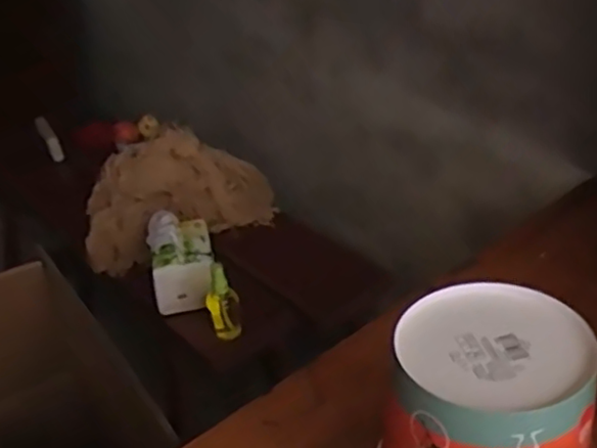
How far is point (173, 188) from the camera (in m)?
1.140
